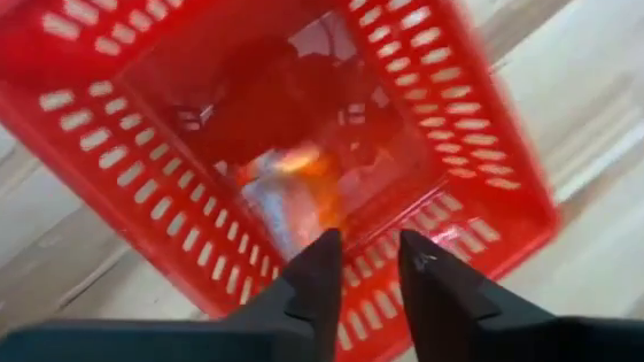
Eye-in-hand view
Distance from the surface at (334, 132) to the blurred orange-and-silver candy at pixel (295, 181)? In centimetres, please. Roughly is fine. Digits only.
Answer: 3
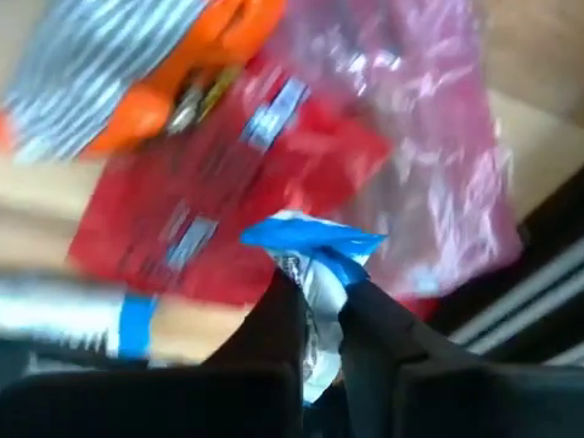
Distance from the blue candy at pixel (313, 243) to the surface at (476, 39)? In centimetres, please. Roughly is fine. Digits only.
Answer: 6
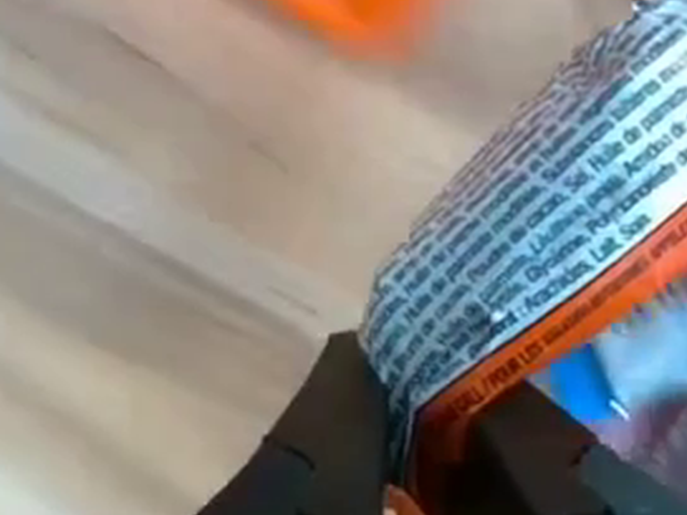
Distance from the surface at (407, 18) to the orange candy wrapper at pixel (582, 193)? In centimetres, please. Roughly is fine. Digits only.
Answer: 13
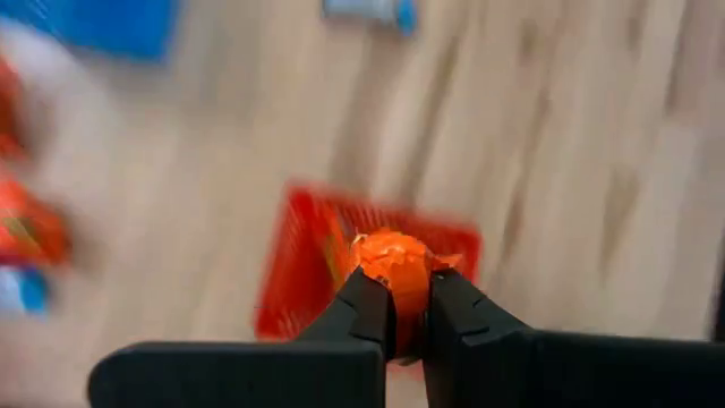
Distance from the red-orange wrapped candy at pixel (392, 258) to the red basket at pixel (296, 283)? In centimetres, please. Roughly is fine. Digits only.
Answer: 22
